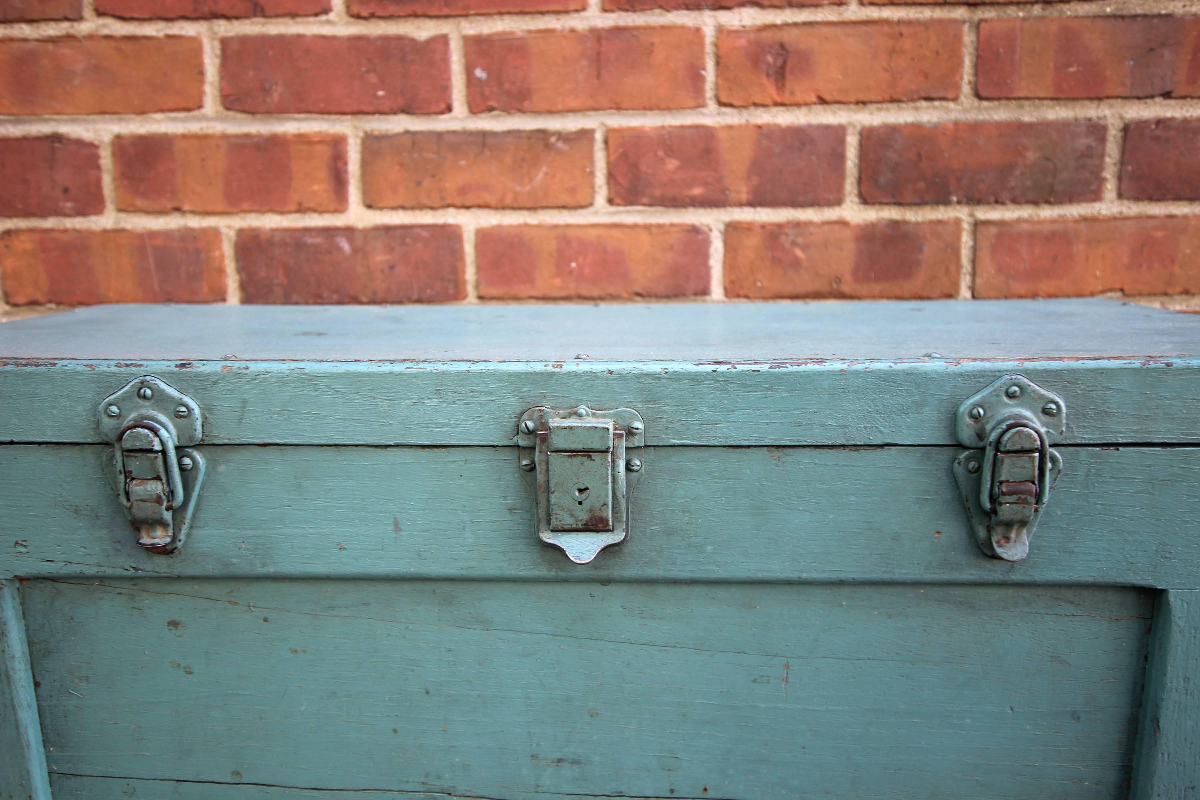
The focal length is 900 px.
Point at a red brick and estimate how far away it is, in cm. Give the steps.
Pixel: (841, 63)
Edge pixels: (719, 67), (961, 58)
Apparent size = √((961 − 719)² + (67 − 58)²) = 242 px
Physical size ≈ 19.9 cm
Distance = focal length × physical size / apparent size = 900 × 19.9 / 242 = 74.0 cm
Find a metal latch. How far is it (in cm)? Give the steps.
Pixel: (1007, 462)
Edge pixels: (1000, 555), (1017, 376)
Apparent size = √((1017 − 1000)² + (555 − 376)²) = 180 px
Physical size ≈ 9.9 cm
Distance = focal length × physical size / apparent size = 900 × 9.9 / 180 = 49.5 cm
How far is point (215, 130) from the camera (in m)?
0.76
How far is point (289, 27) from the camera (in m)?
0.74
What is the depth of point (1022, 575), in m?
0.52
